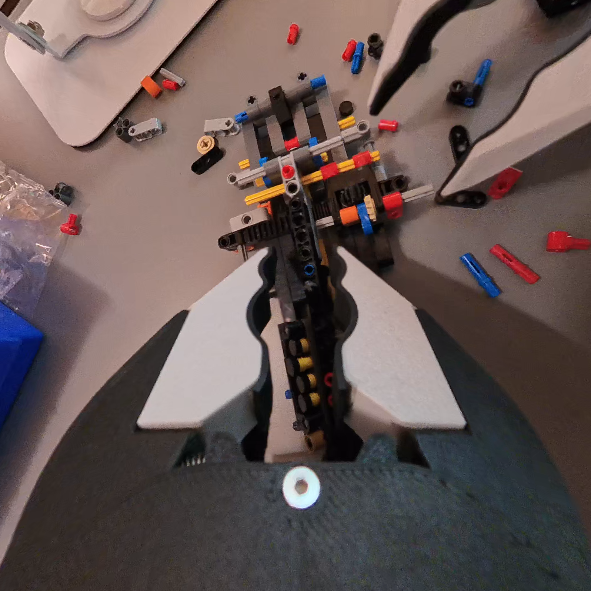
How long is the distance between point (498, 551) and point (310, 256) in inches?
4.29

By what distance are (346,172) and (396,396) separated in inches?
4.43

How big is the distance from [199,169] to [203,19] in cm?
11.8

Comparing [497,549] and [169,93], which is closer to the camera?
[497,549]

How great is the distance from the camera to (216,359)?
78 millimetres

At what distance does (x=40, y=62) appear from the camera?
0.815 ft

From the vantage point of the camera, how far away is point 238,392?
0.231 feet

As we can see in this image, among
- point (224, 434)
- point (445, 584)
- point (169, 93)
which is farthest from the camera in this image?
point (169, 93)

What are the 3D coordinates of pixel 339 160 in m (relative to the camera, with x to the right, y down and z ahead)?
(0.023, -0.072, 0.154)

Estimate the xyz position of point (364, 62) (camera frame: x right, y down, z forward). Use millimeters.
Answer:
(41, -139, 169)

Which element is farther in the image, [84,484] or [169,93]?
[169,93]

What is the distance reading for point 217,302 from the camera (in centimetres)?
9.8

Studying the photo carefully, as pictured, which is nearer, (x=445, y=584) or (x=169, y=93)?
(x=445, y=584)

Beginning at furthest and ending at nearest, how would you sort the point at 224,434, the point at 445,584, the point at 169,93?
the point at 169,93 > the point at 224,434 > the point at 445,584

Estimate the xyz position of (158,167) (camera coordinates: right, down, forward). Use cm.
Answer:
(-9.7, -9.1, 20.8)

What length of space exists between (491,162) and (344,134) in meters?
0.070

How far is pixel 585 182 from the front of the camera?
0.435ft

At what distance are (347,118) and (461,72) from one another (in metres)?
0.064

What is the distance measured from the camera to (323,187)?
0.150m

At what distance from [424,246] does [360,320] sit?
0.280 feet

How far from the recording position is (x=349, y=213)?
0.449 feet

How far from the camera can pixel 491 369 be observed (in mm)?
140

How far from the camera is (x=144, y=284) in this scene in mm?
203
